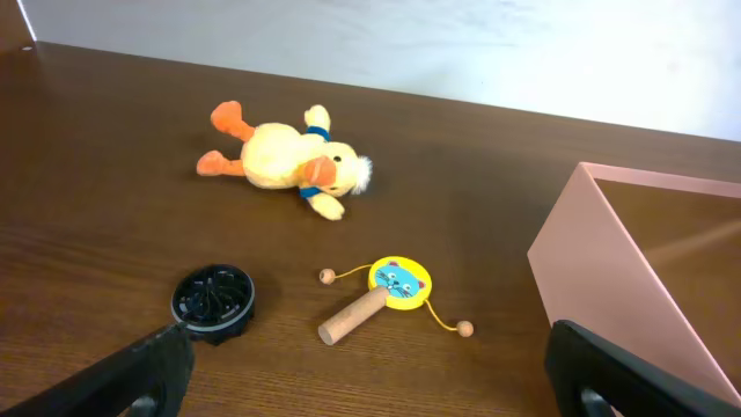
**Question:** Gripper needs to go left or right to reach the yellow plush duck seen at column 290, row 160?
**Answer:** left

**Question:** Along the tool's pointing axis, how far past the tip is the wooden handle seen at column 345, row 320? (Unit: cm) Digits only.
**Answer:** 12.2

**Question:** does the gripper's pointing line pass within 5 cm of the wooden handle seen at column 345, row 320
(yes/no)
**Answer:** no

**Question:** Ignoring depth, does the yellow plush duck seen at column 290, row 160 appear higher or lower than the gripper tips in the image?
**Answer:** higher

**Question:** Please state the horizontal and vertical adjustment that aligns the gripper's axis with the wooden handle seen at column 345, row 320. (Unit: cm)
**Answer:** 1.7 to the left, 10.5 down

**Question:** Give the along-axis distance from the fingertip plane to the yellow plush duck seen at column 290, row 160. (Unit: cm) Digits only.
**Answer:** 25.1

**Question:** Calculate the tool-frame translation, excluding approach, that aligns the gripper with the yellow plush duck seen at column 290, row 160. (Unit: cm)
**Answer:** 7.3 to the left, 3.7 down

